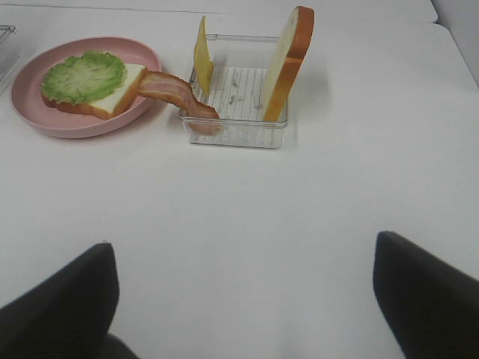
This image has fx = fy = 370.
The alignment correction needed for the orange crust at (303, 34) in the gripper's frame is 75 mm right and 61 mm up.
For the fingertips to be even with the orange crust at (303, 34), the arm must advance 325 mm.
